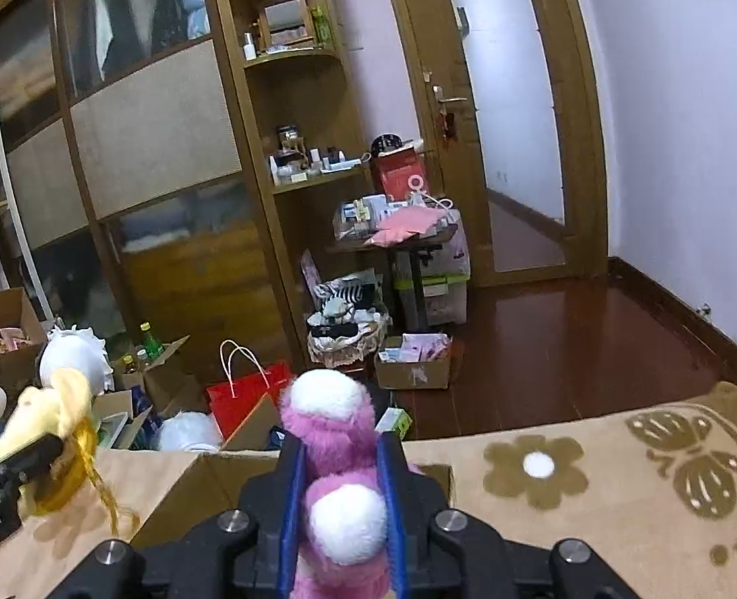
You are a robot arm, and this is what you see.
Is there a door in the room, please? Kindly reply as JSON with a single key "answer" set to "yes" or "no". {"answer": "yes"}
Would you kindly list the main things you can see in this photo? Gripper, plush toys, blanket, cardboard boxes, paper bag, shelves, wardrobe, door, wooden floor.
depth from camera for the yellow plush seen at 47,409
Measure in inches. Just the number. 7.0
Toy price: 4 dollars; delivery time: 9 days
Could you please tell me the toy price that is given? The toy price given is 4 dollars.
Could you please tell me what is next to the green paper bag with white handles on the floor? The bag with white handles is actually red; cardboard boxes are near it.
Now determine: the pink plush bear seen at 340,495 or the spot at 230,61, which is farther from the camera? spot at 230,61
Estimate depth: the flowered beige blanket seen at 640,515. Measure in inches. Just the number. 11.3
